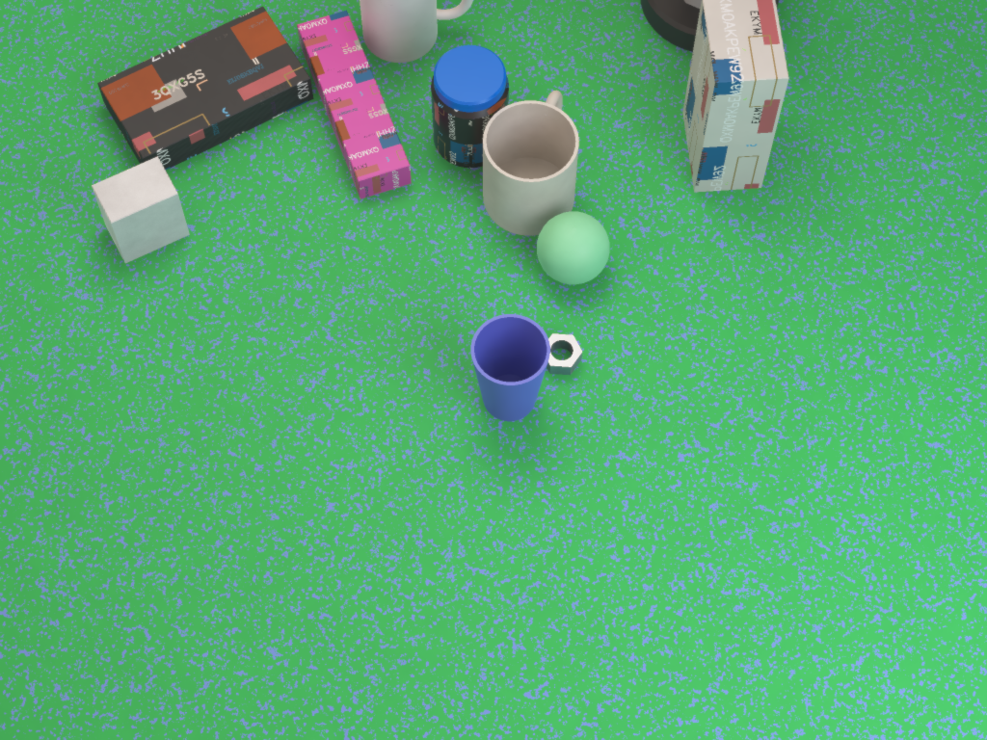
* **lens-to-point at (562, 132) distance:** 1.73 metres
* **the box at (354, 104) depth estimate:** 1.78 metres
* **camera-to-nut at (568, 363) distance:** 1.68 metres
